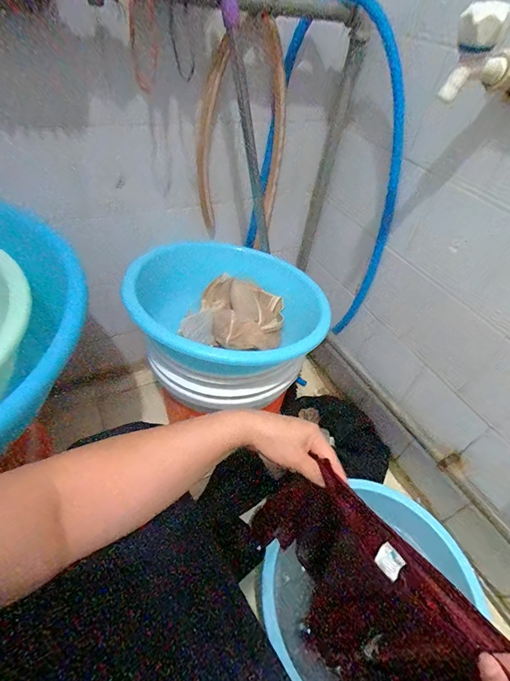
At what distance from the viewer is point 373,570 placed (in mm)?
573

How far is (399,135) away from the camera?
22.25 inches

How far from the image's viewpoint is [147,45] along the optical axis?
45.6cm

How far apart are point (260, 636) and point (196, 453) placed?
28.7 cm

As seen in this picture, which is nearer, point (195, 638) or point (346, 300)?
point (195, 638)

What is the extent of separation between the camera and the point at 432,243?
0.620 metres

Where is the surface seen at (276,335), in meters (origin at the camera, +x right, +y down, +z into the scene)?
(0.040, -0.009, 0.652)

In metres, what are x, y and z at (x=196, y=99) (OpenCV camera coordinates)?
(-0.096, -0.398, 0.574)

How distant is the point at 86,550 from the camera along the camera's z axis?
0.306m

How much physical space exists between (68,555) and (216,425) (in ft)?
0.541

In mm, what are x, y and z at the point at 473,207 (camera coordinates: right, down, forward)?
(339, -207, 540)

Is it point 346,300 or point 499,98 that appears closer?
point 499,98

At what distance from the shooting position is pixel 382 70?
0.605m

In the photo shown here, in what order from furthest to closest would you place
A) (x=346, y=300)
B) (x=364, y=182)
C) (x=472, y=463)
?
(x=346, y=300)
(x=364, y=182)
(x=472, y=463)

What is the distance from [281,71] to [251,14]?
0.099 m

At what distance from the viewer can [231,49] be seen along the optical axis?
1.786ft

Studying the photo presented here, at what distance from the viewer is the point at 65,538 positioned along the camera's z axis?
11.49 inches

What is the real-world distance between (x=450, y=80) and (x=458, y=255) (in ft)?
0.922

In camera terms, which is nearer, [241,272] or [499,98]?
[499,98]

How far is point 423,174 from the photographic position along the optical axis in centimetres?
57.8

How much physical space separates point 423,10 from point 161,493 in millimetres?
845

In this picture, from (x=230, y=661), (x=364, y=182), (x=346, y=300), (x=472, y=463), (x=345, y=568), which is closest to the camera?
(x=230, y=661)

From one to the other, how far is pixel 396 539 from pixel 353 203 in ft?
2.181
